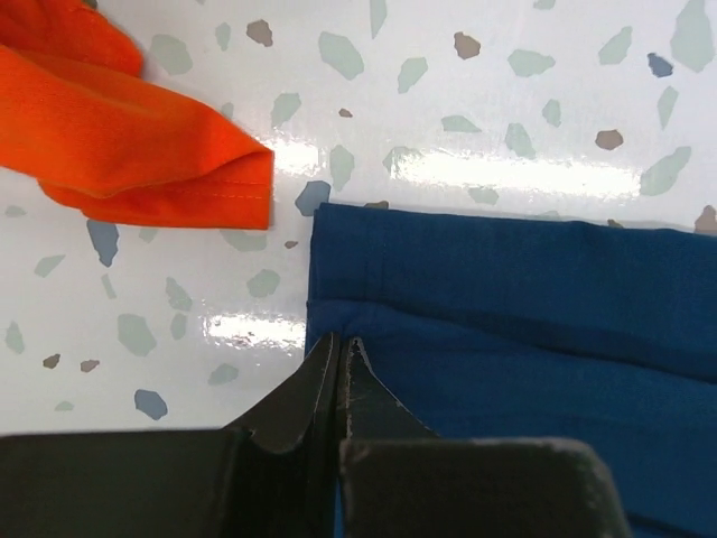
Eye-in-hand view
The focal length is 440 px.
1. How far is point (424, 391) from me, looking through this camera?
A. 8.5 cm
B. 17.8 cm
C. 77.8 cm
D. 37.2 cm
B
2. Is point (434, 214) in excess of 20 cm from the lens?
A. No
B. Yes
A
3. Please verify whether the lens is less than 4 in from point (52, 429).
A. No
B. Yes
A
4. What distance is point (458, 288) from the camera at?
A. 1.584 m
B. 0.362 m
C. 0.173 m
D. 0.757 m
C
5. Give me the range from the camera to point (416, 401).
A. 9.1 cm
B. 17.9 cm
B
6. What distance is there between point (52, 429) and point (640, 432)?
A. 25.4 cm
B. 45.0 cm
A
